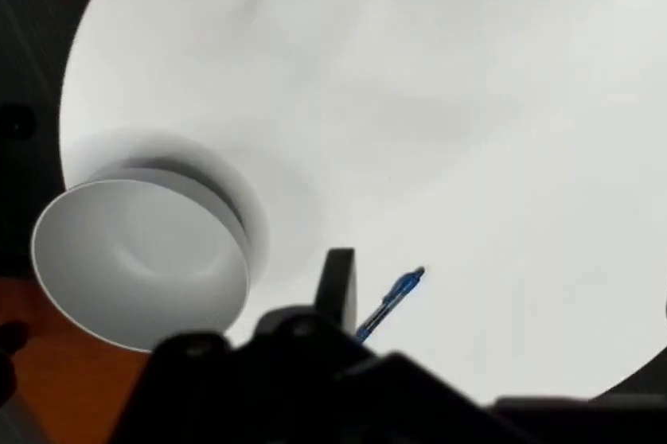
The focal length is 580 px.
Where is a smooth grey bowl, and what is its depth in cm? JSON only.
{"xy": [141, 260], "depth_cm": 53.5}
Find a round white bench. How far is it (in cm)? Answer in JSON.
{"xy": [540, 122], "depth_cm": 48.4}
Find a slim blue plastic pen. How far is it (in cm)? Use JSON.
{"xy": [391, 303], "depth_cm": 56.2}
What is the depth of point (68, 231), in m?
0.49
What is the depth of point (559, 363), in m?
0.61
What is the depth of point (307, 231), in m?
0.53
